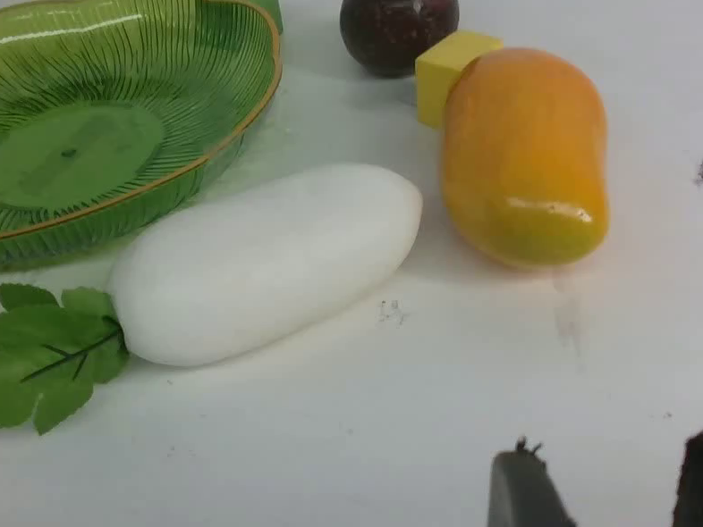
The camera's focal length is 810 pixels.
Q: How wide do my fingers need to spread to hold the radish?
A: My estimate is 5.6 cm.
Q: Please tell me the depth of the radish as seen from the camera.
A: It's about 28.1 cm away.
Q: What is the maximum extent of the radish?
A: Roughly 12.0 cm at its longest.
